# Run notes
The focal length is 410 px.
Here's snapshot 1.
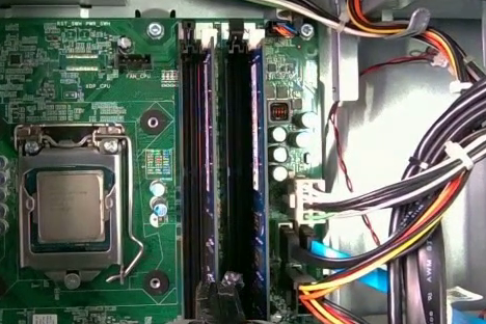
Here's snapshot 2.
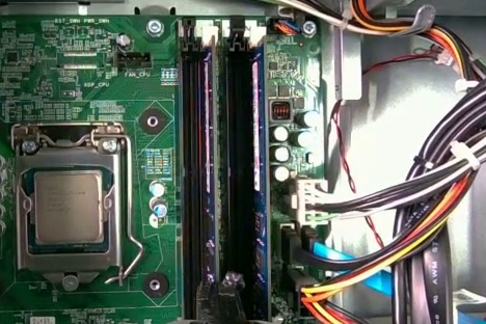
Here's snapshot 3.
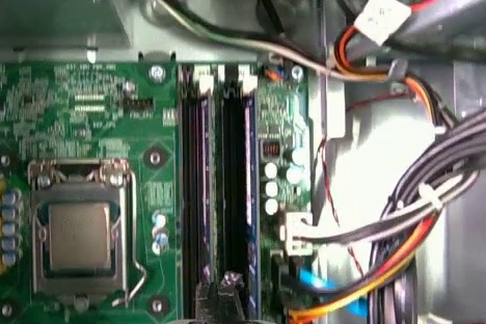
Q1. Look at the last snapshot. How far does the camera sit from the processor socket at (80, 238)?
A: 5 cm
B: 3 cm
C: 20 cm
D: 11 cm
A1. C

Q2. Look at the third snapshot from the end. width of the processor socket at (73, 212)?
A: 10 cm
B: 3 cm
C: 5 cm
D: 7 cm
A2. B

